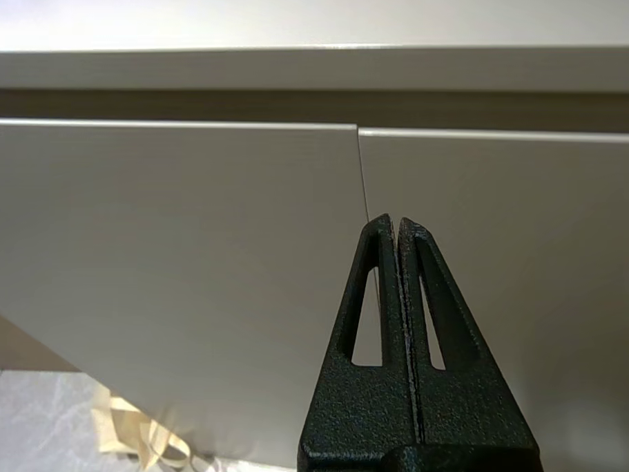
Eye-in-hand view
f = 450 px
### Verify: the surface at <544, 416> has smaller depth from the camera than the surface at <184, 452>. Return a boolean.
true

### What depth would a depth sensor at the camera report for the surface at <287, 223>?
Approximately 353 mm.

### How long would a straight line from the surface at <439, 175> to the surface at <430, 140> be?
Around 27 mm, point to point.

### What's the depth to the surface at <328, 63>?
That's 244 mm.

